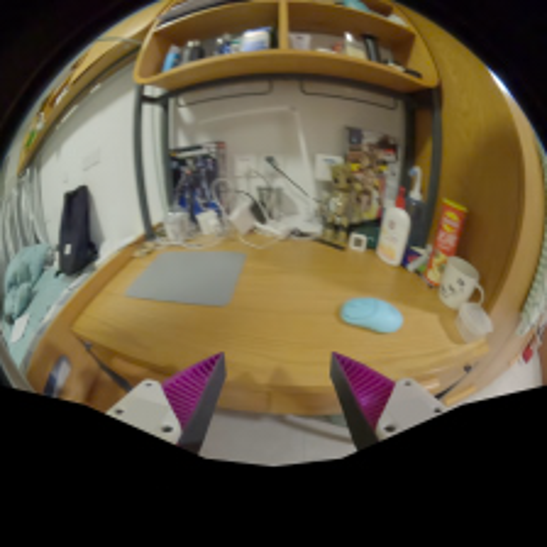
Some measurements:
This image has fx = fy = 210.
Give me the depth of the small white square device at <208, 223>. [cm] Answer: 65.7
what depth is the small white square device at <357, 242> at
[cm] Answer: 57.1
